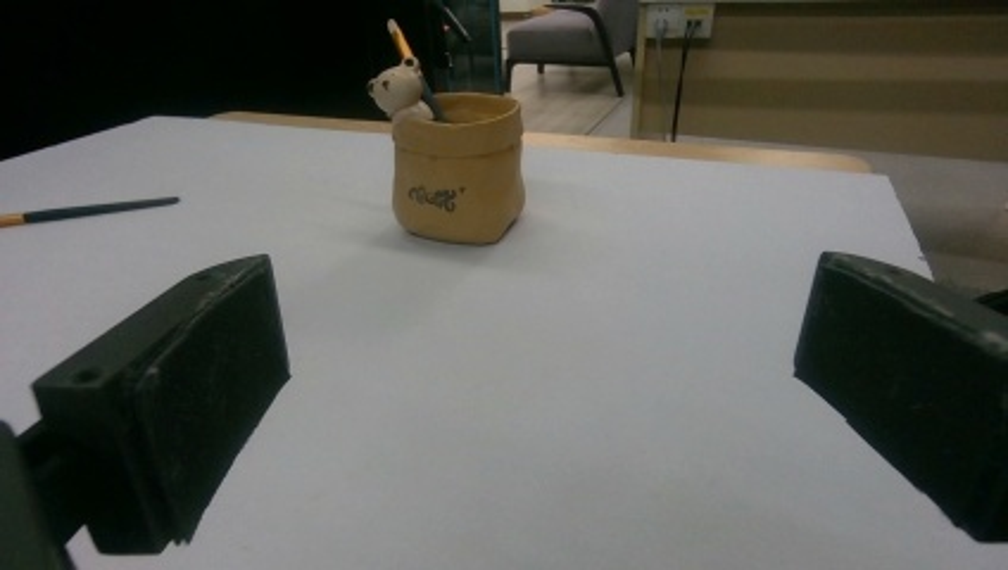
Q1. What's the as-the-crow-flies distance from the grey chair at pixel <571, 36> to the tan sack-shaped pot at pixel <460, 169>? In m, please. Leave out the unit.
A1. 3.28

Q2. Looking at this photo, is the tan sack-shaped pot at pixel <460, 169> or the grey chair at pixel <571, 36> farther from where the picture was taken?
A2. grey chair

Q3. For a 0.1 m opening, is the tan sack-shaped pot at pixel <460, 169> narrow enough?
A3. Yes

